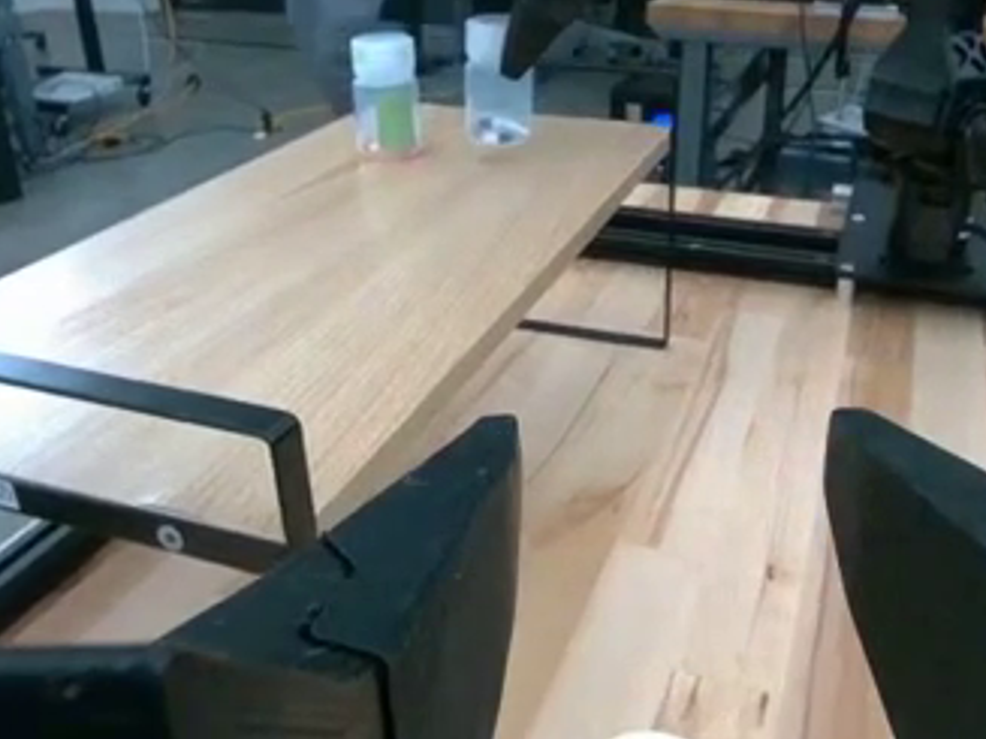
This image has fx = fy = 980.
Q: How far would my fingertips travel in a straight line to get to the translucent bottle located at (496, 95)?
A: 41 centimetres
